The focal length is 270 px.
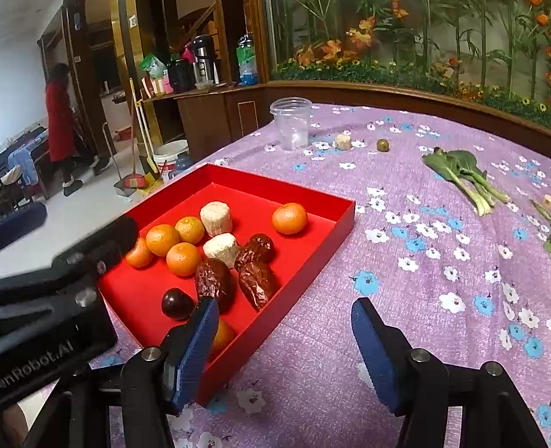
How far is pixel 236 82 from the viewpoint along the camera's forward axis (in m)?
1.470

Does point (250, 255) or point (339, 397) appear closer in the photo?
point (339, 397)

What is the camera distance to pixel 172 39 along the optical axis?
168.6 cm

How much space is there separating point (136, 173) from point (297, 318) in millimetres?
2365

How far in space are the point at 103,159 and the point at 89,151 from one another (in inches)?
13.40

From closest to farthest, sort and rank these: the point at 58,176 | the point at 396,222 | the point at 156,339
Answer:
1. the point at 156,339
2. the point at 396,222
3. the point at 58,176

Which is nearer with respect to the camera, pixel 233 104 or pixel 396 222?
pixel 396 222

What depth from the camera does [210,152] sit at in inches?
67.26

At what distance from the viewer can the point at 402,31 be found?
0.940 metres

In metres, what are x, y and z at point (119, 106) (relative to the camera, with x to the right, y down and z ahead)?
(-2.628, -1.981, 3.640)

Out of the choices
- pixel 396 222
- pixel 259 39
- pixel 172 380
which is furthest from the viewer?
pixel 259 39

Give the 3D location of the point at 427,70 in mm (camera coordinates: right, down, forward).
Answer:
(740, -764, 1006)

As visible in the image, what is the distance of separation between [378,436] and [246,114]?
1.606 metres

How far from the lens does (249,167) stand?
0.428m

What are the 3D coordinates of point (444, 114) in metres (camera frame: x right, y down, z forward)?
(0.796, -0.528, 1.006)

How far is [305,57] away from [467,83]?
0.870 metres

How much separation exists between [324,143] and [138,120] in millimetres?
1942

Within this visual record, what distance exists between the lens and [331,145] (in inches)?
18.87

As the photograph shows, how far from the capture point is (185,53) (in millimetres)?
1613

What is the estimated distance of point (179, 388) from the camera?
0.063 metres

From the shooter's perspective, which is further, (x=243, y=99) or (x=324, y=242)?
(x=243, y=99)

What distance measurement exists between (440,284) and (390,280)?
0.163ft

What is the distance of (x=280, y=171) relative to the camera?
1.334ft
